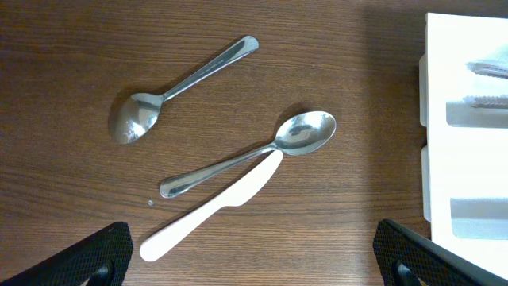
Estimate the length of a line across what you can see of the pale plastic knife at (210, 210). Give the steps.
True span: about 17.1 cm
Edges: (142, 257), (279, 163)
Apparent span = sqrt((279 - 142)^2 + (257 - 163)^2) = 166 px
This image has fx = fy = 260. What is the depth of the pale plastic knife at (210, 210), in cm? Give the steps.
Depth = focal length * true span / apparent span = 260 * 17.1 / 166 = 26.8 cm
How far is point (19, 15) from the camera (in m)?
0.284
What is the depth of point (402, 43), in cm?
30.0
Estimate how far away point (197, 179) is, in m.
0.271
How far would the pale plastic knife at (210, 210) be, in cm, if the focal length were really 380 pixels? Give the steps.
Depth = focal length * true span / apparent span = 380 * 17.1 / 166 = 39.1 cm
